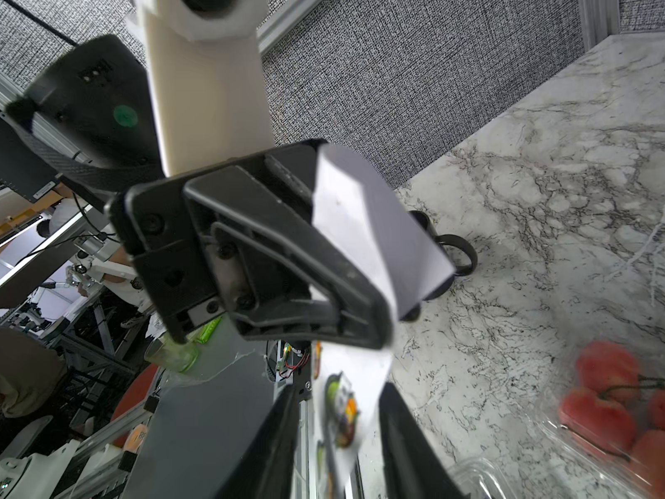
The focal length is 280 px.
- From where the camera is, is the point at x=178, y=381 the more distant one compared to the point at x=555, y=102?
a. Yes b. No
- a.
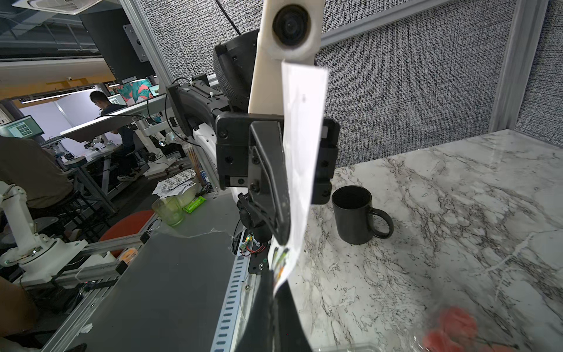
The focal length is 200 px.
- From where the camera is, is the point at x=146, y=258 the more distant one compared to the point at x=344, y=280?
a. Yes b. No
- a.
